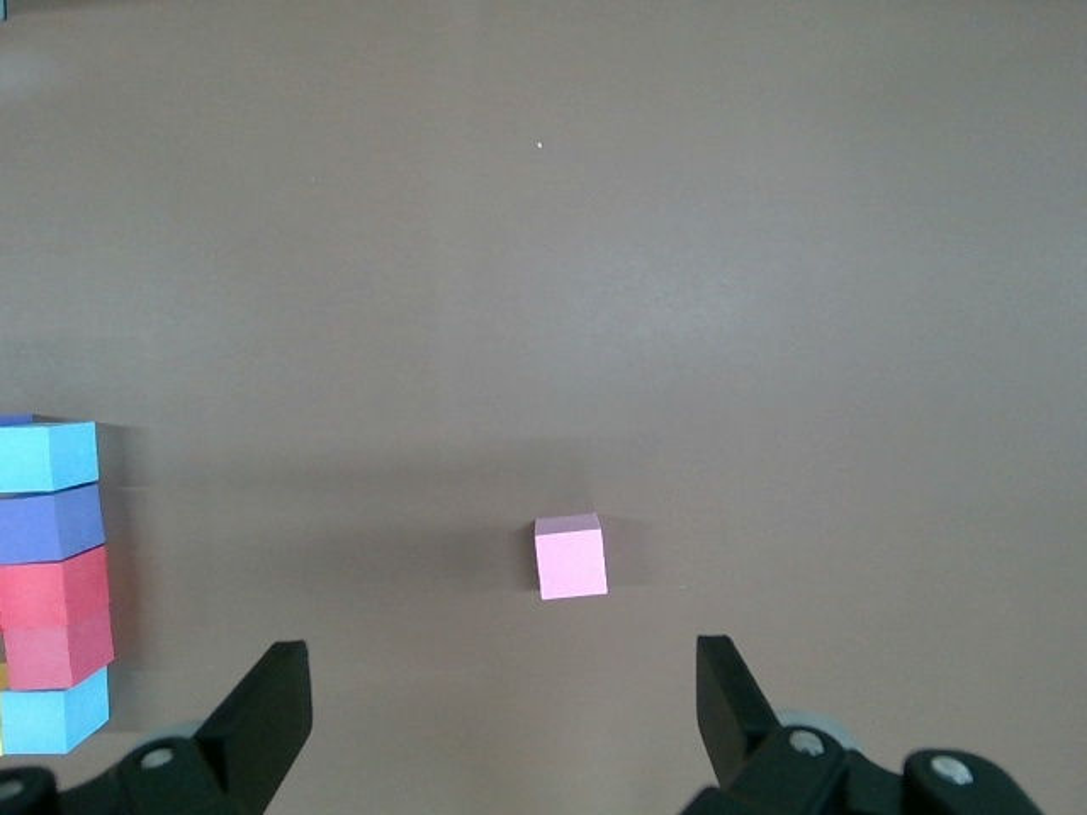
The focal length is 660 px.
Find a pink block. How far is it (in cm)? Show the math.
Pixel: (568, 542)
Opposite edges: (566, 516), (574, 597)
Size in pixels = √((574 − 566)² + (597 − 516)²) = 81 px
Real size ≈ 7.5 cm
Depth = focal length × real size / size in pixels = 660 × 7.5 / 81 = 61.1 cm
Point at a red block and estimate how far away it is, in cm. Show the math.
Pixel: (51, 657)
Opposite edges: (55, 626), (68, 688)
Size in pixels = √((68 − 55)² + (688 − 626)²) = 63 px
Real size ≈ 5.9 cm
Depth = focal length × real size / size in pixels = 660 × 5.9 / 63 = 61.8 cm
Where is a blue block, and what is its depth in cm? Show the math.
Pixel: (46, 722)
Opposite edges: (50, 691), (65, 752)
Size in pixels = √((65 − 50)² + (752 − 691)²) = 63 px
Real size ≈ 5.9 cm
Depth = focal length × real size / size in pixels = 660 × 5.9 / 63 = 61.8 cm
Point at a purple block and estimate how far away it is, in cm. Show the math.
Pixel: (46, 527)
Opposite edges: (44, 494), (55, 561)
Size in pixels = √((55 − 44)² + (561 − 494)²) = 68 px
Real size ≈ 6.3 cm
Depth = focal length × real size / size in pixels = 660 × 6.3 / 68 = 61.1 cm
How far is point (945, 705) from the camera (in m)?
0.655
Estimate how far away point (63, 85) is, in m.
0.624
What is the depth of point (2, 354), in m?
0.645
